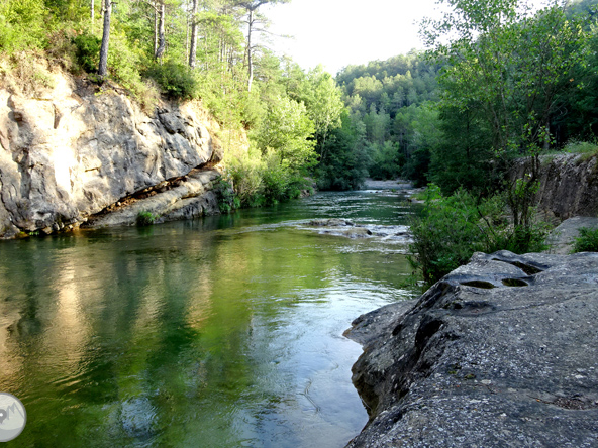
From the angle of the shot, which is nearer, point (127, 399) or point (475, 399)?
point (475, 399)

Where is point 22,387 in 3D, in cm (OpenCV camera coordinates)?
(-340, 202, 522)

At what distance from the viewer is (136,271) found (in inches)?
454

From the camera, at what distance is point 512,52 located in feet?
29.7

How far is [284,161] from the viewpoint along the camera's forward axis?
4074cm

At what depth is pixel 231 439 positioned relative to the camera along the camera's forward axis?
4.22 meters

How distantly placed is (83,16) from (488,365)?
2659 cm

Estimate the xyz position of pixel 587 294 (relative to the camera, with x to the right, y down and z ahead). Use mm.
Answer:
(2974, 724, 4285)

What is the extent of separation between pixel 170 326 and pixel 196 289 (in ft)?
8.17

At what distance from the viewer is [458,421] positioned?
8.41 feet

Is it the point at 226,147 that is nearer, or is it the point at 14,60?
the point at 14,60

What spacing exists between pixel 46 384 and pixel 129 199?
61.0 ft

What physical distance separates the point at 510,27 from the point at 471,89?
1429 millimetres

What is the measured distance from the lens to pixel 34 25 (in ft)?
60.6

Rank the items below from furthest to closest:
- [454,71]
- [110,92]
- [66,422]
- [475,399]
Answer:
[110,92] → [454,71] → [66,422] → [475,399]

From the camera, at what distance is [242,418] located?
4568 millimetres

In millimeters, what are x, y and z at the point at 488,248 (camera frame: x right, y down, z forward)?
(3593, 470, 7909)

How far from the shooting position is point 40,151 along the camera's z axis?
1745cm

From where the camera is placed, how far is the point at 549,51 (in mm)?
8613

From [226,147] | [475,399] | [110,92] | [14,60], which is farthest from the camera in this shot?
[226,147]

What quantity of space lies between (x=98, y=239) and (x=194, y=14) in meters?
17.3

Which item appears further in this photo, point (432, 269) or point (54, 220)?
point (54, 220)

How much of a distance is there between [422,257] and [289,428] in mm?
4915
